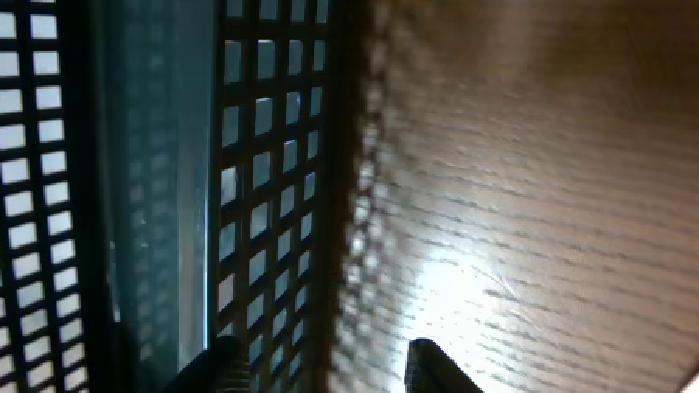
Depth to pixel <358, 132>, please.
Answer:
6.3 inches
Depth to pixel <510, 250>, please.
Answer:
6.0 inches
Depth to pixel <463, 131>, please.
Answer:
5.8 inches
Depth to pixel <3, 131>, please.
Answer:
6.4 inches
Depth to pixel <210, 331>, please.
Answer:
4.7 inches
